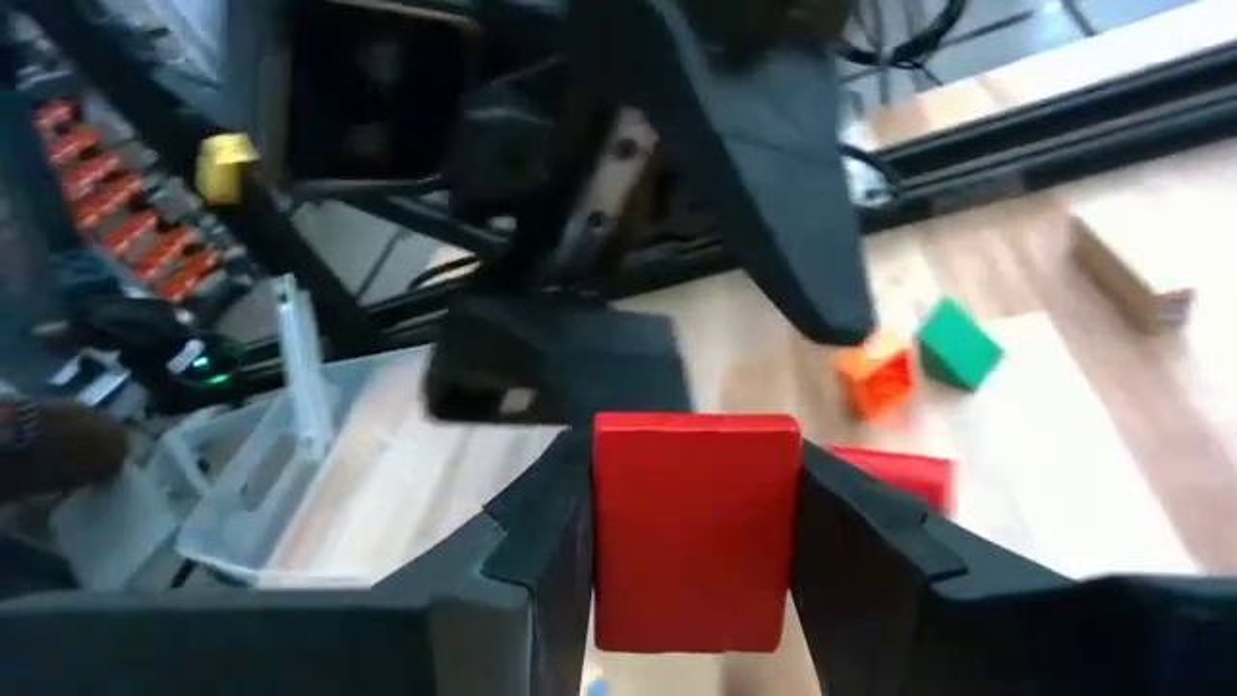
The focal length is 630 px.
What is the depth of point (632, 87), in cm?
11.2
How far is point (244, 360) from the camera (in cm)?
55.4
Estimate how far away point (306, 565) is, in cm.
41.1
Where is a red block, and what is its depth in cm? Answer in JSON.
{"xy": [692, 472], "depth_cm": 8.9}
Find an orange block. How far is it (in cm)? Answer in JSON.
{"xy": [874, 366], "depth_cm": 31.5}
